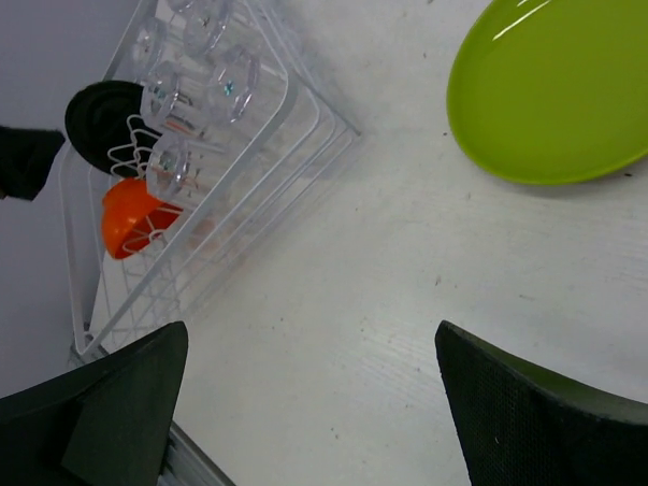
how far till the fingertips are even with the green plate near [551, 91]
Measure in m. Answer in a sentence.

It's 0.172 m.

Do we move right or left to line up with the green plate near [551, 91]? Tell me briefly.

Looks like right.

